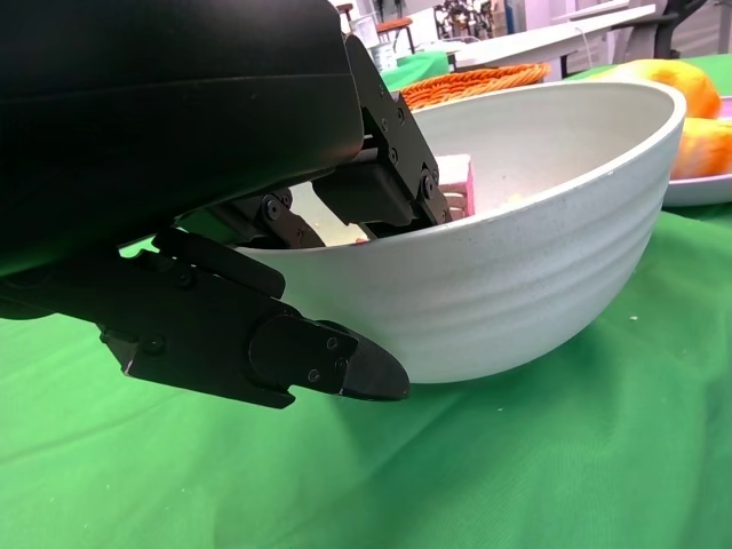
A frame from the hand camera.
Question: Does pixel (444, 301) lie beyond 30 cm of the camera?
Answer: no

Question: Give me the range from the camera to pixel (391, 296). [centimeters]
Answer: 12.9 cm

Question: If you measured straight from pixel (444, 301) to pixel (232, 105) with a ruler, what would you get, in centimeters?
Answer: 8.4 cm

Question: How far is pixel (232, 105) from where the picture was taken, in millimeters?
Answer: 71 mm

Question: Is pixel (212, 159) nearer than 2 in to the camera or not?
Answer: no

